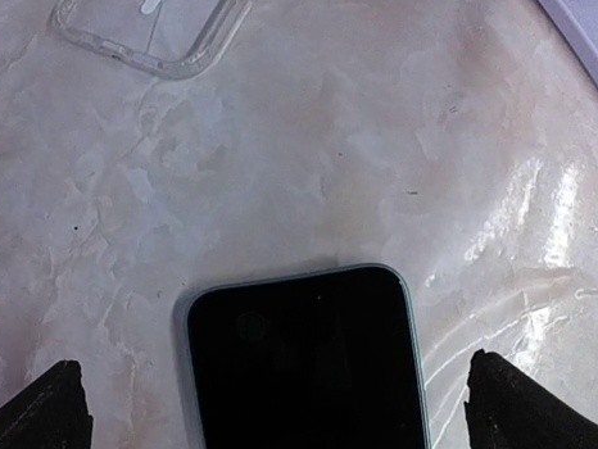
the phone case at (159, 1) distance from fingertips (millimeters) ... 153
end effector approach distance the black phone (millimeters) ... 32
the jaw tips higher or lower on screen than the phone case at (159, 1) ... lower
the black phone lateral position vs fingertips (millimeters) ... right by 10
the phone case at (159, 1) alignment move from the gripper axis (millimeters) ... left by 47 and up by 70
